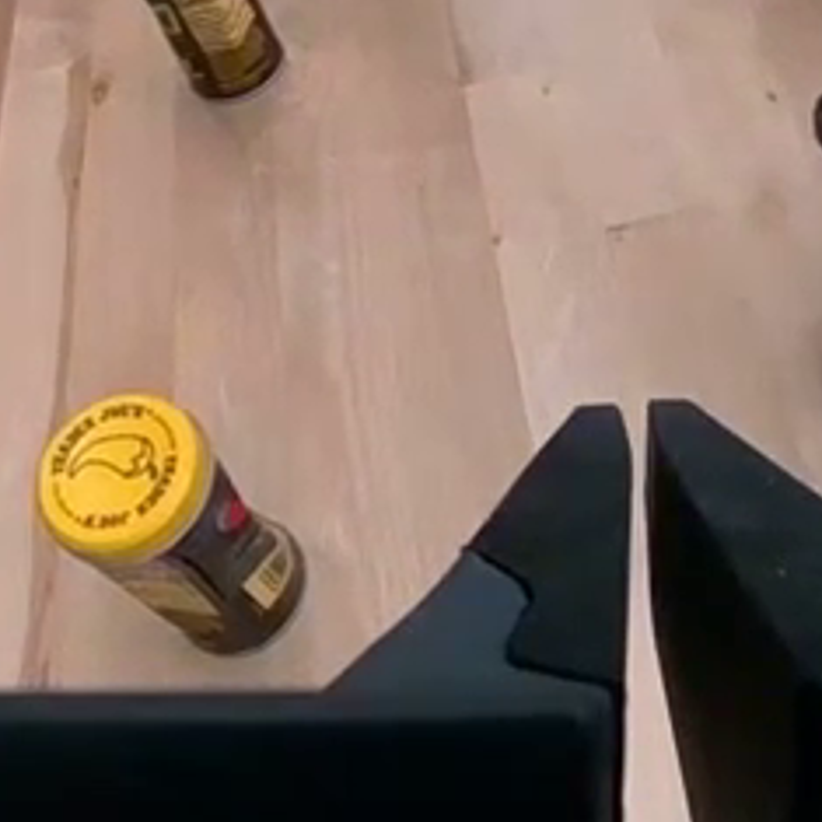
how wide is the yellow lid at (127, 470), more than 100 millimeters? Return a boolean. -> False
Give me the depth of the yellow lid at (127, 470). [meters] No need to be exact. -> 0.32
